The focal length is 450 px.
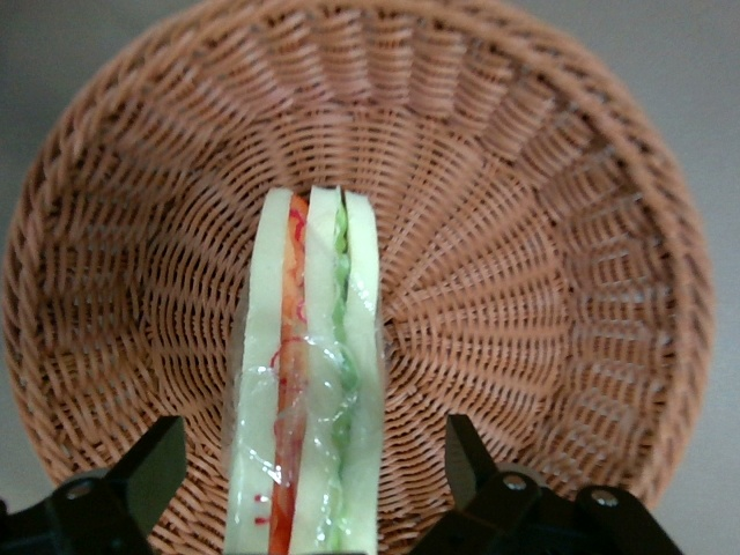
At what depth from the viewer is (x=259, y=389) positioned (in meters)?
0.143

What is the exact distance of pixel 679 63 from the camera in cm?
21.4

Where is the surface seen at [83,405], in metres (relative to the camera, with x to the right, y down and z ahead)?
(-0.137, 0.057, 0.210)

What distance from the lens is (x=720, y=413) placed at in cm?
24.3

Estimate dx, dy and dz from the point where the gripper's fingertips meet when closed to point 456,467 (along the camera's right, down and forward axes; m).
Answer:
(0.037, 0.003, -0.028)

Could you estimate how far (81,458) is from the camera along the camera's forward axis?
0.678 ft

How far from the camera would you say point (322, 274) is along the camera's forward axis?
0.563 ft

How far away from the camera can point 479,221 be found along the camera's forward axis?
8.20 inches

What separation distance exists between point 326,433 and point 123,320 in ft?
0.465

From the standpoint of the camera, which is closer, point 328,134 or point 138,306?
point 328,134

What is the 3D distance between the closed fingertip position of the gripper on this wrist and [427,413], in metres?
0.081

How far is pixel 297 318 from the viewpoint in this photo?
16.0 centimetres

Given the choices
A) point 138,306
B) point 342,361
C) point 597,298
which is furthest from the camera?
point 138,306

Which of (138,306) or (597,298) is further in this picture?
(138,306)

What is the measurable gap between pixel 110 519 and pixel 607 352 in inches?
7.86

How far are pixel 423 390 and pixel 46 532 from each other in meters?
0.166

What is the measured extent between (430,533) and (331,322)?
0.287 feet

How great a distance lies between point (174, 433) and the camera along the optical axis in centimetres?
14.0

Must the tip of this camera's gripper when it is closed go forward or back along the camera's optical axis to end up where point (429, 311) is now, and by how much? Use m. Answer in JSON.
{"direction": "forward", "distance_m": 0.057}

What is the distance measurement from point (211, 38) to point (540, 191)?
151 millimetres

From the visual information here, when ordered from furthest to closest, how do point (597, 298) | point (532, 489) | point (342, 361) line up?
point (597, 298)
point (342, 361)
point (532, 489)

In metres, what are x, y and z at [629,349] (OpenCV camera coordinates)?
(0.113, 0.029, 0.197)

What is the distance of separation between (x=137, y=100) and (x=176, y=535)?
0.203m

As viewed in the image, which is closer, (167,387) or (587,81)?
(587,81)

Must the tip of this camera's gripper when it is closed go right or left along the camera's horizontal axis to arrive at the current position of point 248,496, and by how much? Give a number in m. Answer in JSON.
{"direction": "left", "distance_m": 0.023}

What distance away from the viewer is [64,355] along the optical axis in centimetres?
20.3

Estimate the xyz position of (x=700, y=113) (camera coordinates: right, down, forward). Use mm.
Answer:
(160, -83, 218)
